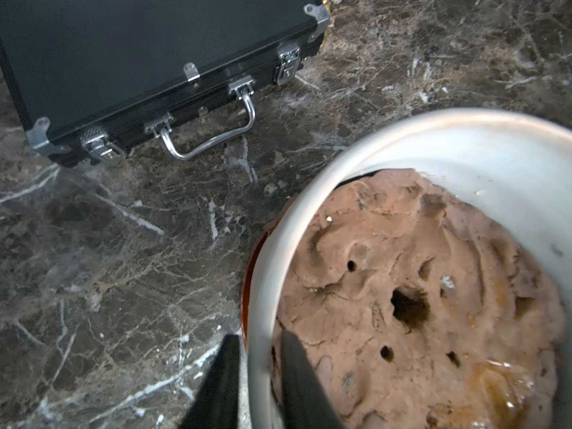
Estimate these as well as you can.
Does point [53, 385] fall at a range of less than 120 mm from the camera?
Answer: No
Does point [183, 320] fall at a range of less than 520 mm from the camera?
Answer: Yes
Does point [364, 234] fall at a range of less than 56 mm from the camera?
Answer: No
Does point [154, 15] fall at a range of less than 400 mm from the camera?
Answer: Yes
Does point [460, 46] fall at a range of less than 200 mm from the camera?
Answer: No
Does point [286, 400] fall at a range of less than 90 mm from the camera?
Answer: Yes
